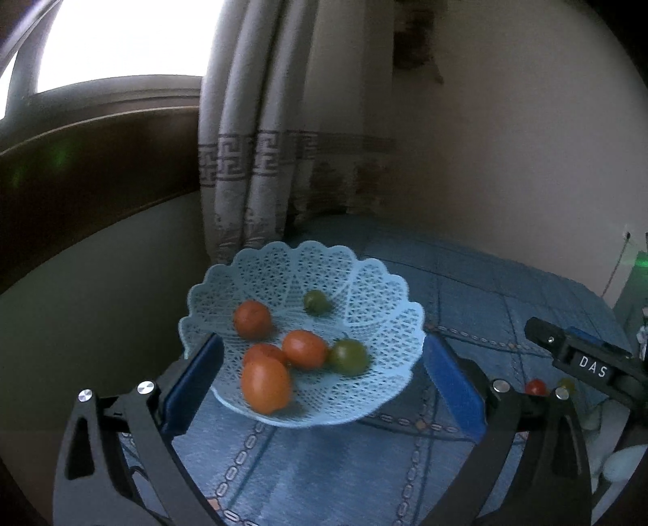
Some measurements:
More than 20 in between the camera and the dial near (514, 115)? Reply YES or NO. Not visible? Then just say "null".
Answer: null
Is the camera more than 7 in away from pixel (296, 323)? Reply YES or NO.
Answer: YES
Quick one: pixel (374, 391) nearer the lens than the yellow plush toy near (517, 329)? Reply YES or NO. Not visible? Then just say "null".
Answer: null
